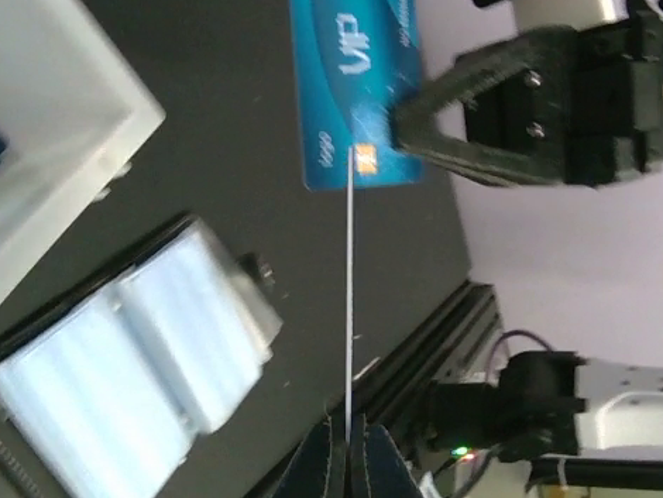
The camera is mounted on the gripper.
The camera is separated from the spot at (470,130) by 25.5 centimeters.
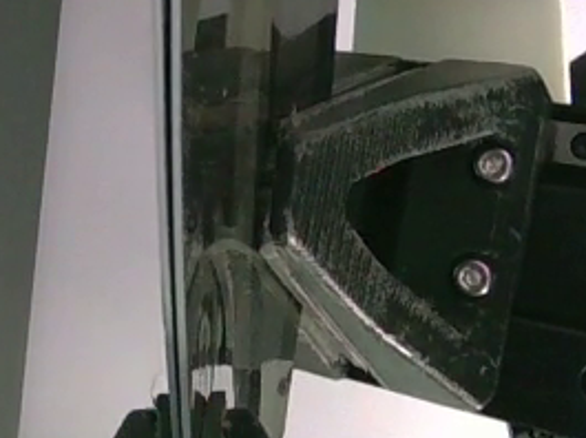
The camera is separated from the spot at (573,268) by 18.1 centimeters.
